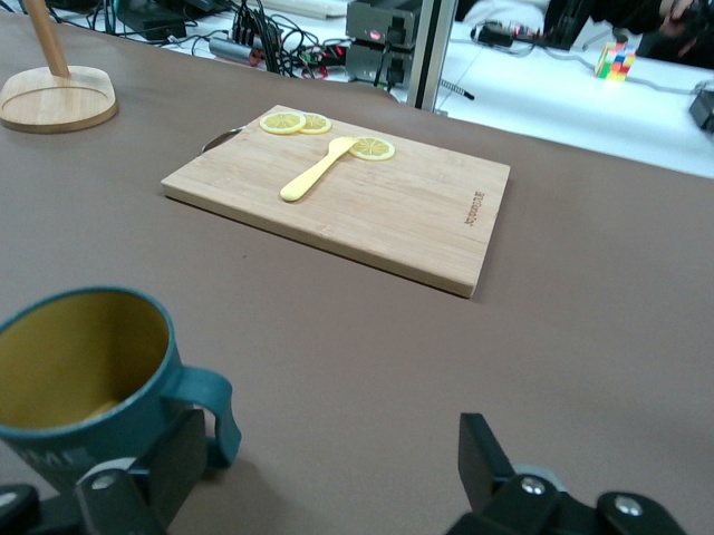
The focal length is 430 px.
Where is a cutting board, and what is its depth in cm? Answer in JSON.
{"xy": [413, 216], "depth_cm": 43.5}
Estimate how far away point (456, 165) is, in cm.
52.5
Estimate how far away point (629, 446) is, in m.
0.288
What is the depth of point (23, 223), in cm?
39.9
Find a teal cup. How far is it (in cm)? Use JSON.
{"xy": [95, 381], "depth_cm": 25.1}
